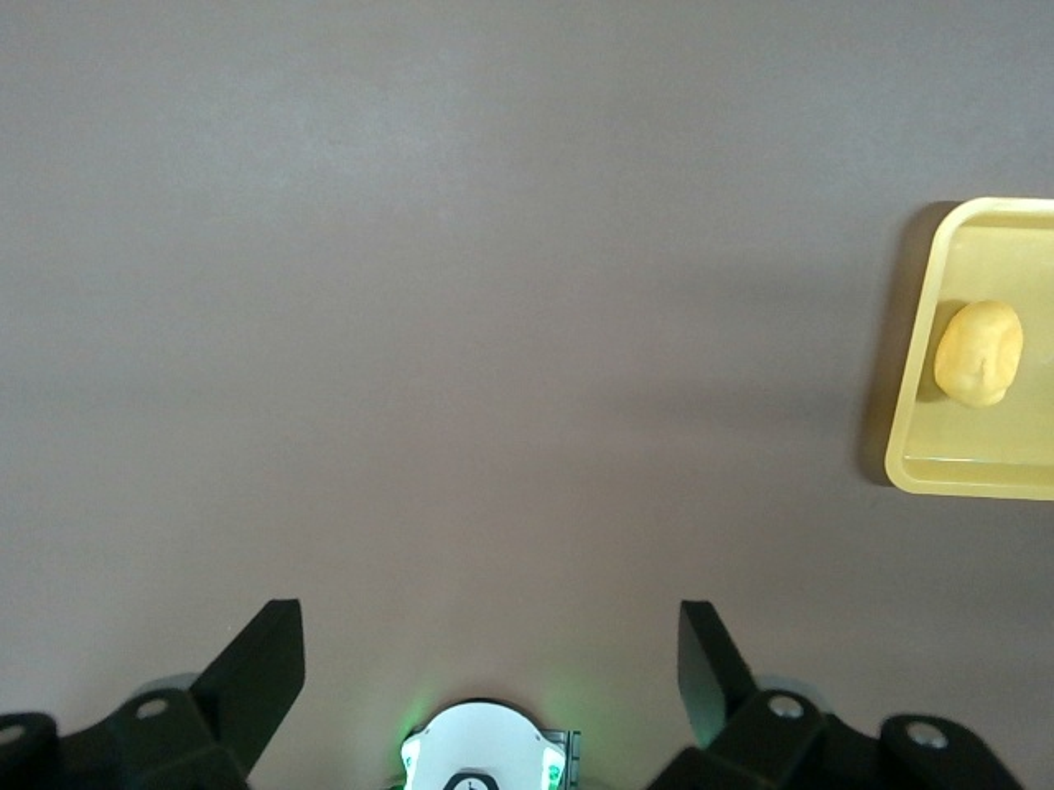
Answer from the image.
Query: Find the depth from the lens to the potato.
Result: 0.53 m
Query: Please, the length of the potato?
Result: 0.09 m
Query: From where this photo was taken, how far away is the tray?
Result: 0.58 m
